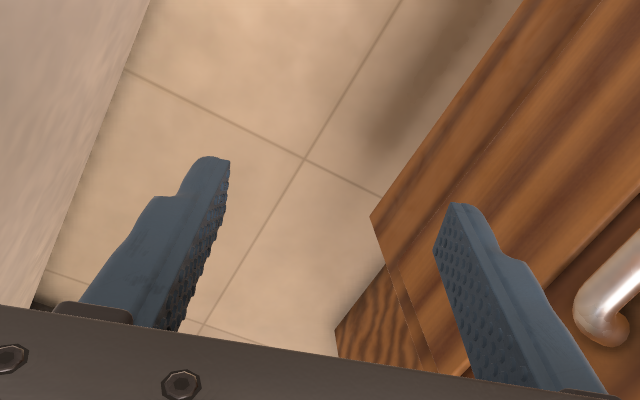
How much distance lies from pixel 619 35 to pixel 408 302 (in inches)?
8.49

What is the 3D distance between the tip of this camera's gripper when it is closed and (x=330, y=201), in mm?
515

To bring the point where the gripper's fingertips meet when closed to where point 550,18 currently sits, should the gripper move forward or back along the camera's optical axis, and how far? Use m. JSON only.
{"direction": "forward", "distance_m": 0.186}

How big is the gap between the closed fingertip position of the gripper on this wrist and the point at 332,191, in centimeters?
50.7

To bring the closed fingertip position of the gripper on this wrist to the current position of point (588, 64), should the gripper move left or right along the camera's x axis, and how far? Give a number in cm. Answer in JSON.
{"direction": "right", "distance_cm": 15.5}

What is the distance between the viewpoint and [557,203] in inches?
9.99

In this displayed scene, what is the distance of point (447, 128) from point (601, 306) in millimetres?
241

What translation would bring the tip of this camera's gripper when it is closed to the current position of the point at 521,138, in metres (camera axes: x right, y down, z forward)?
(0.126, -0.042, 0.151)

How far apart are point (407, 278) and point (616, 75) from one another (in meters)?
0.187

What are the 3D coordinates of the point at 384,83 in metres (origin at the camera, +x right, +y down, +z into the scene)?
(0.082, -0.148, 0.591)

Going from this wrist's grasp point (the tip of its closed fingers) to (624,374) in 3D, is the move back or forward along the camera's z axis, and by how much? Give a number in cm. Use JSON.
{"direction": "forward", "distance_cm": 3.9}

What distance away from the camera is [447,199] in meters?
0.349

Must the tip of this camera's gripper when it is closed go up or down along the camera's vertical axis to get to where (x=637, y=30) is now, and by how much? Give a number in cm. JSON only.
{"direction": "up", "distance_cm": 9.5}

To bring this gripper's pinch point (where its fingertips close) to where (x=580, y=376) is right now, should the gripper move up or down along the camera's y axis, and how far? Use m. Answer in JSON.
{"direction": "down", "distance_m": 0.032}

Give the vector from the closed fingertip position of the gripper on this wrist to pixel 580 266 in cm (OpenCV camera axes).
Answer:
(12.4, 3.1, 7.8)

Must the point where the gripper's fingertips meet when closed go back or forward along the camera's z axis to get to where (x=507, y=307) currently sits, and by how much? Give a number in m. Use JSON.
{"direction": "back", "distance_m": 0.047}

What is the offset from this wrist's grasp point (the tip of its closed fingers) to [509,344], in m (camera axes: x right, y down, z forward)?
(0.035, 0.028, -0.054)

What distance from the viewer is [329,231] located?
692 millimetres

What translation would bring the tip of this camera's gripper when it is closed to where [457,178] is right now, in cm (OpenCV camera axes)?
(10.0, -1.9, 20.6)

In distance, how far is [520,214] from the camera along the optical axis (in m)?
0.275
